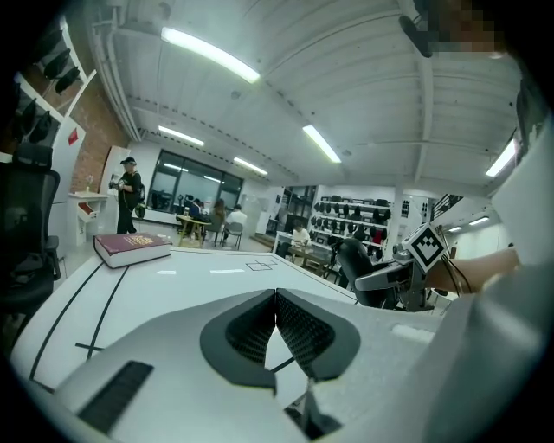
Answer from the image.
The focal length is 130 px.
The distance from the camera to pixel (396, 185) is 8.4 feet.
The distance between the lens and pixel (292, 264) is 2.2 feet.
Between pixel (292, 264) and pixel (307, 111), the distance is 7.8 feet.
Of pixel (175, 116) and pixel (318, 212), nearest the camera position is pixel (175, 116).
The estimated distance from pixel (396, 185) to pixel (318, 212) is 7.4 feet.
